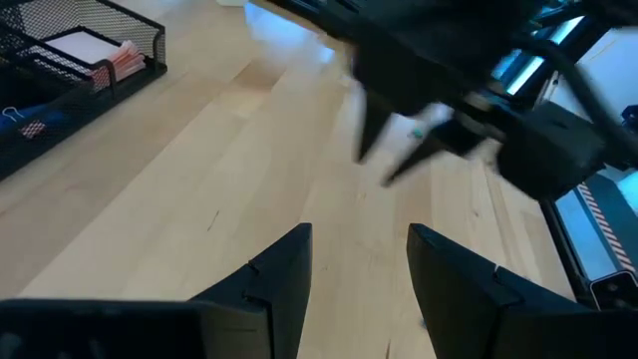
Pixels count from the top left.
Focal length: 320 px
Q: To line the hand up with the organizer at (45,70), how far left or right, and how far up or down?
A: Left: 252mm / up: 53mm.
Q: What is the forward (approach-axis) distance from the jaw tips to the organizer?
A: Approximately 197mm.
